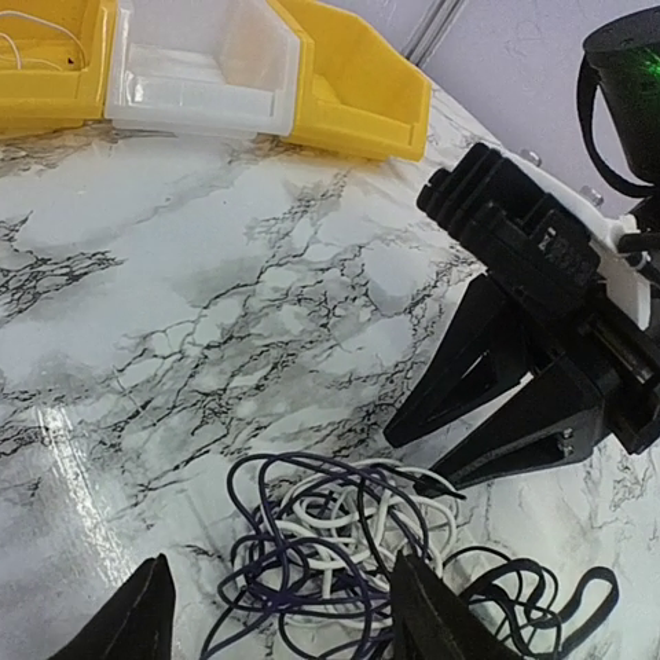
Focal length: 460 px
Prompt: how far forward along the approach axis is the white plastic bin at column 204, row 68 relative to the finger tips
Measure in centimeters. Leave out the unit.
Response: 35.3

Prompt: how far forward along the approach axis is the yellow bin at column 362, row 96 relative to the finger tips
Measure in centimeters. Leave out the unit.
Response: 37.3

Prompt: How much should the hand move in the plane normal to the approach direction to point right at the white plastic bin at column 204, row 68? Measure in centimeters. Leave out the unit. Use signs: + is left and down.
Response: (+6.6, -15.3)

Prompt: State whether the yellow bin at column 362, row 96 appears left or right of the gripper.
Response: right

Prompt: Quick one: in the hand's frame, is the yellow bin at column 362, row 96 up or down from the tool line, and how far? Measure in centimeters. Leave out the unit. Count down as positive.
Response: -12.9

